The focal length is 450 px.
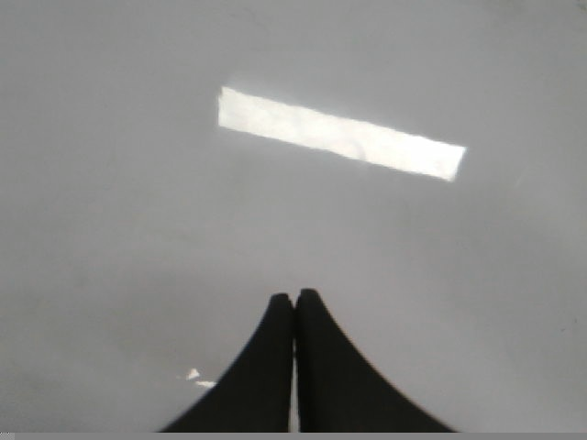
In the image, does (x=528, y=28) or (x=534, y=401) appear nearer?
(x=534, y=401)

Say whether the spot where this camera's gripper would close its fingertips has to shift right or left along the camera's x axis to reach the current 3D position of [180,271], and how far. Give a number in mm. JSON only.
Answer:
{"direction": "left", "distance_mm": 51}

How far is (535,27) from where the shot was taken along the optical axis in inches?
9.78

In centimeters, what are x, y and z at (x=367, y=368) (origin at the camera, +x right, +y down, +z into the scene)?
(1.3, 2.8, 8.1)

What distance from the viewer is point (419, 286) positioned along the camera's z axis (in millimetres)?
202

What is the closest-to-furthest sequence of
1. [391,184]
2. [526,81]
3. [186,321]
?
[186,321] → [391,184] → [526,81]

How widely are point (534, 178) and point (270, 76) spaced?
0.459ft

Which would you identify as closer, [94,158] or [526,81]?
[94,158]

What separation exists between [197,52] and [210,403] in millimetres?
194

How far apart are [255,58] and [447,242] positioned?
0.131 m

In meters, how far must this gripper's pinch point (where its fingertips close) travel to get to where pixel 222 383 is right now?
0.042

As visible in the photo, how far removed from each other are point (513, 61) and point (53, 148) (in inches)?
9.20

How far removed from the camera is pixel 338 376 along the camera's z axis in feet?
0.255

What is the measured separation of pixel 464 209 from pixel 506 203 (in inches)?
0.85

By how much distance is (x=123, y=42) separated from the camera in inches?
8.87

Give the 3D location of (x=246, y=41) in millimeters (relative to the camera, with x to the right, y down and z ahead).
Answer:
(-26, -87, 231)

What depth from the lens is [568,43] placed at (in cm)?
24.7

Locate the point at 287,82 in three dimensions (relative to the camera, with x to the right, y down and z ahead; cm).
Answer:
(-0.5, -6.4, 22.6)

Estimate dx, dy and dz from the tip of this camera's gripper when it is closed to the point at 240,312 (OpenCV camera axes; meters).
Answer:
(-0.025, 0.012, 0.075)

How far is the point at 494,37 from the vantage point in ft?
0.801

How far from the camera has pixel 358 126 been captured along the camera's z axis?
222 millimetres

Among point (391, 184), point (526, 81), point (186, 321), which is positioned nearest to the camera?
point (186, 321)

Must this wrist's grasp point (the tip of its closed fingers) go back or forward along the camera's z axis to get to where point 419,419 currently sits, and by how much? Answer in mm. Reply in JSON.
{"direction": "back", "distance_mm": 53}

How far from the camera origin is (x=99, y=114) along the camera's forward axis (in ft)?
0.698

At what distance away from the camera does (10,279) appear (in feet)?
0.618

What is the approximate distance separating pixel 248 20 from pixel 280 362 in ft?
0.654

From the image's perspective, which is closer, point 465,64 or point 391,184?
point 391,184
